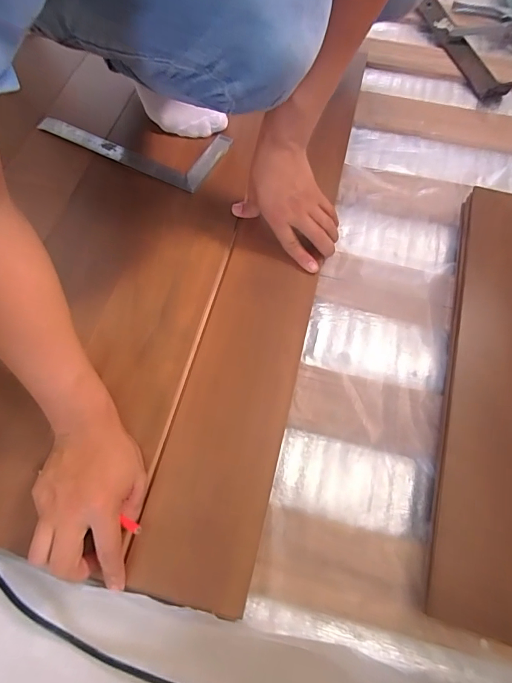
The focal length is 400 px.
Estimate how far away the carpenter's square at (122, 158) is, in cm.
62.4
